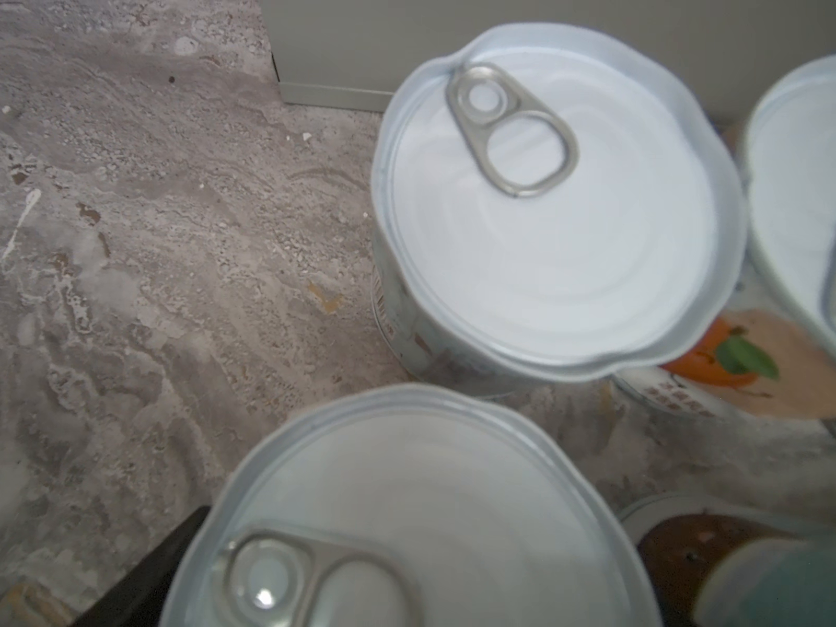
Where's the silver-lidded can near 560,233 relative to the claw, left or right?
right
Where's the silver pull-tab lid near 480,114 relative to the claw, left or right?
right
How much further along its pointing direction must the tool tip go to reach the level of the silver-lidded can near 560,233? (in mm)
roughly 9 mm
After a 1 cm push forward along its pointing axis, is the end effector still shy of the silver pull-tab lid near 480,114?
yes
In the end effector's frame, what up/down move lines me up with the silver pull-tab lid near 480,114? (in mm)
91 mm up
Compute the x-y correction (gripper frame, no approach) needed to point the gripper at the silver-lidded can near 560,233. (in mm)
38 mm right, 71 mm up
